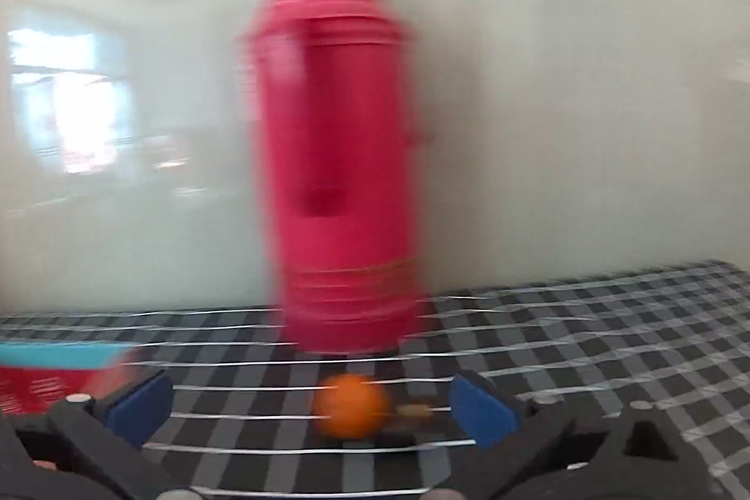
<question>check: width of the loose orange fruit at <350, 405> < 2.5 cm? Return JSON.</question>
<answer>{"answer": false}</answer>
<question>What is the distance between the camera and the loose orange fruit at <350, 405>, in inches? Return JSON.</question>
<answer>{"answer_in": 10.3}</answer>
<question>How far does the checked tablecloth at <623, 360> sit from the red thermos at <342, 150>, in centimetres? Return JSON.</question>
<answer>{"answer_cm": 28.8}</answer>
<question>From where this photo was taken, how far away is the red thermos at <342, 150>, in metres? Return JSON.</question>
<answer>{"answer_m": 0.331}</answer>
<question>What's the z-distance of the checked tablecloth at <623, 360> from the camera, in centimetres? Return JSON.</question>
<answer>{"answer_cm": 29.7}</answer>
